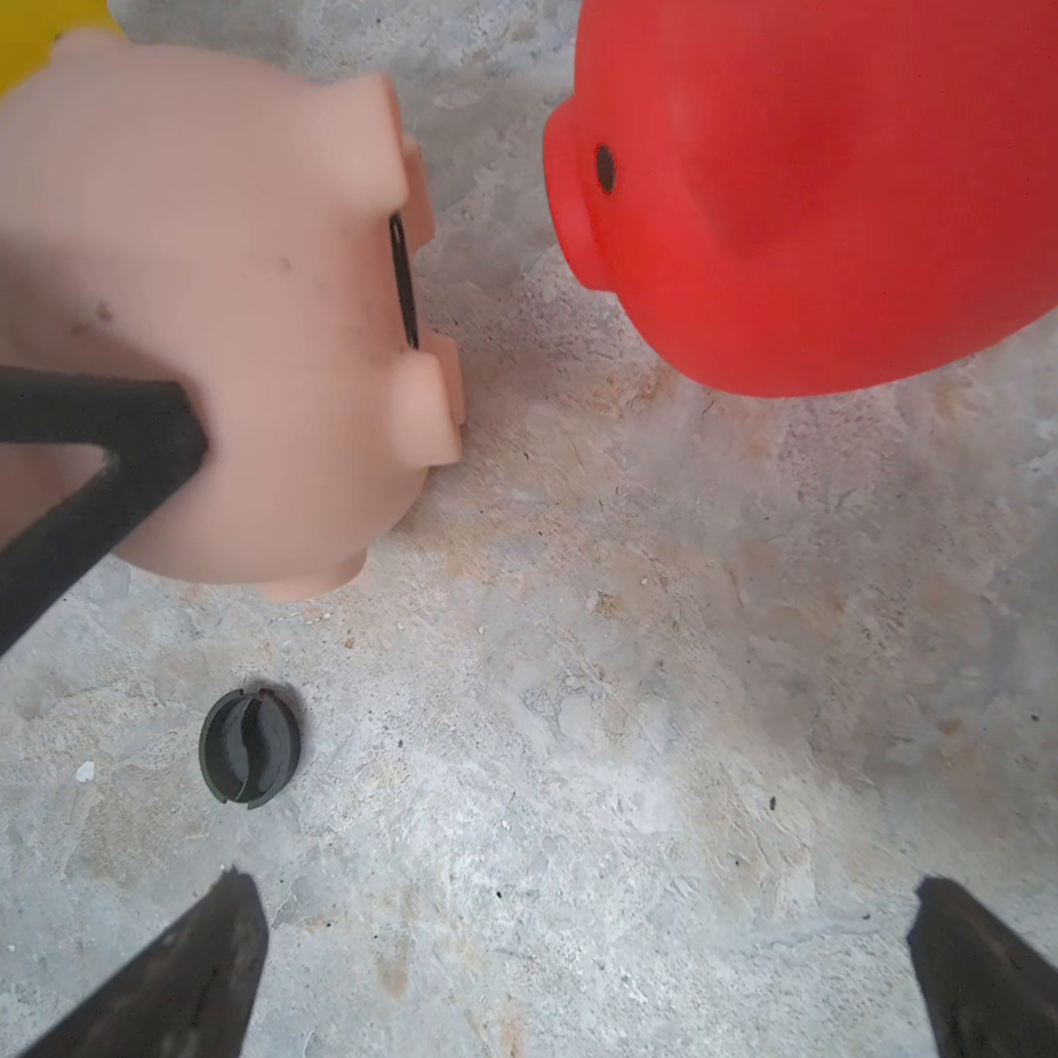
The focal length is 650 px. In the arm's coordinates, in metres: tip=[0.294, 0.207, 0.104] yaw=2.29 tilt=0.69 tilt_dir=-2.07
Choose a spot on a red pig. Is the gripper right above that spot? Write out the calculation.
Red pig: pixel (880, 122)
Where the gripper would land: (676, 788)
Gap right in the image ≈ 0.045 m
Gap up in the image ≈ 0.104 m
Image right, in the arm's axes = (cos(yaw), sin(yaw)) = (cos(2.29), sin(2.29)) = (-0.659, 0.752)
Image up, in the arm's axes = (-sin(yaw), cos(yaw)) = (-0.752, -0.659)
Move = gap right × image right + gap up × image up = 0.045 × (-0.659, 0.752) + 0.104 × (-0.752, -0.659) = (-0.108, -0.035) m
New position = tip + move = (0.294, 0.207) + (-0.108, -0.035) = (0.186, 0.172) m
Length of the move = √((-0.108)² + (-0.035)²) = 0.114 m
Lined up (within 0.02 m)? 0.114 ≥ 0.02, so no
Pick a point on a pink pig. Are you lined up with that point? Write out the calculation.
Pink pig: pixel (183, 191)
Where the gripper would land: (676, 788)
Gap right in the image ≈ -0.071 m
Gap up in the image ≈ 0.109 m
Image right, in the arm's axes = (cos(yaw), sin(yaw)) = (cos(2.29), sin(2.29)) = (-0.659, 0.752)
Image up, in the arm's axes = (-sin(yaw), cos(yaw)) = (-0.752, -0.659)
Move = gap right × image right + gap up × image up = -0.071 × (-0.659, 0.752) + 0.109 × (-0.752, -0.659) = (-0.035, -0.125) m
New position = tip + move = (0.294, 0.207) + (-0.035, -0.125) = (0.259, 0.082) m
Length of the move = √((-0.035)² + (-0.125)²) = 0.130 m
Lined up (within 0.02 m)? 0.130 ≥ 0.02, so no
